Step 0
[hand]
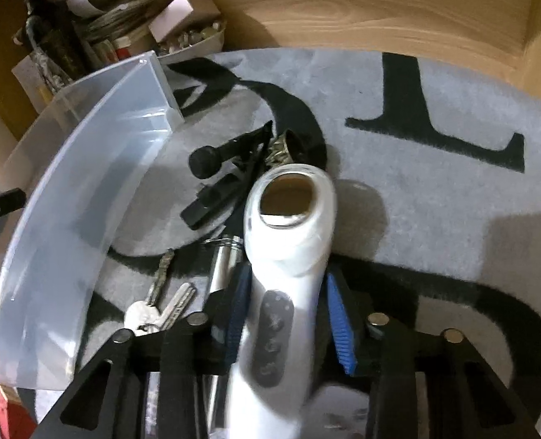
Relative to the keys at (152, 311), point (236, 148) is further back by 2.7cm.
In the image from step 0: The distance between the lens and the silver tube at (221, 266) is 12.1cm.
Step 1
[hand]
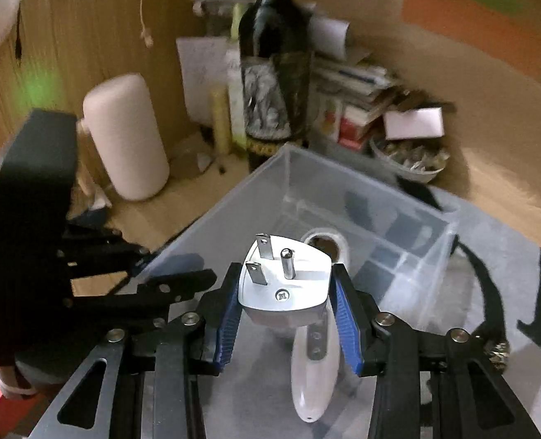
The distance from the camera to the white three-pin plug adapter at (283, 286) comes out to 10.5cm.
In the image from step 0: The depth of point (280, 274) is 10.4cm.
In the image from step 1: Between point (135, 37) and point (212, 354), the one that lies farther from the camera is point (135, 37).
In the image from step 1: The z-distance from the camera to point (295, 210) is 26.2cm.
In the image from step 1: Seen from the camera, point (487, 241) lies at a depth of 22.6cm.
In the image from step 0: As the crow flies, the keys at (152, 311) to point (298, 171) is 11.1cm.
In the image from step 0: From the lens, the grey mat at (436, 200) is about 13.4cm away.
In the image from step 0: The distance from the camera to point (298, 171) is 11.7cm.
